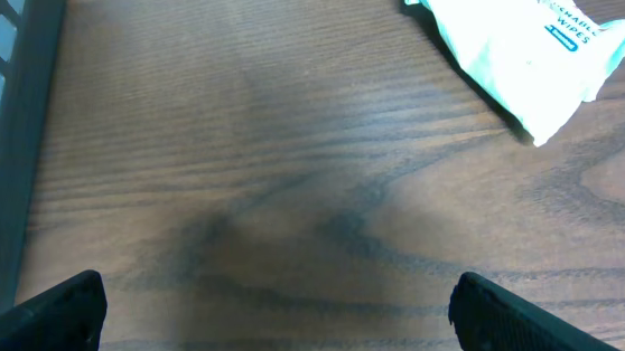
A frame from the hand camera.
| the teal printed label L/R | right |
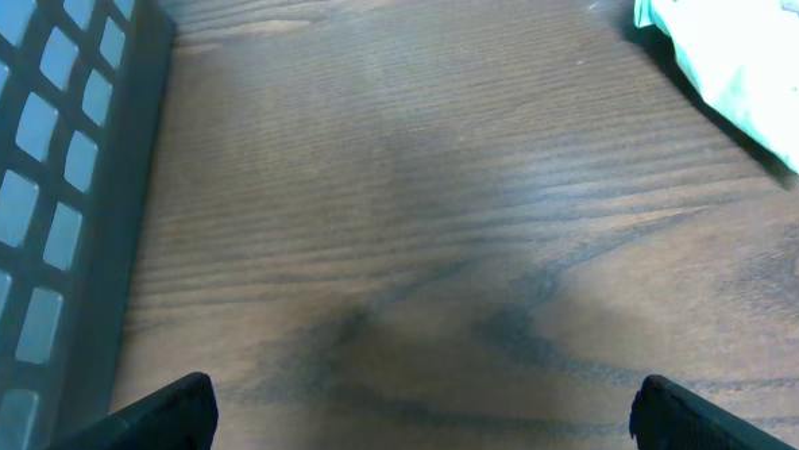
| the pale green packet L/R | right |
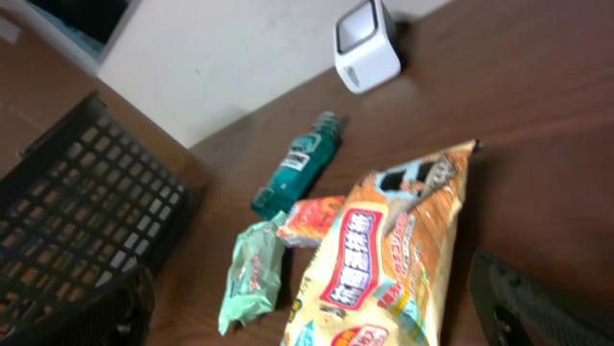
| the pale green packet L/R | left |
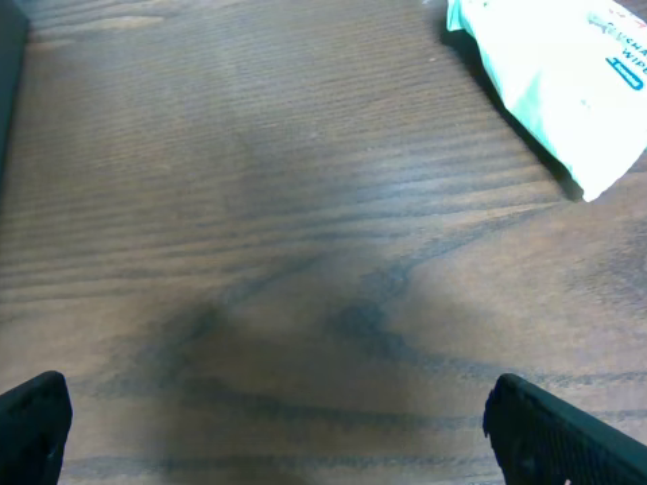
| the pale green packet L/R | right |
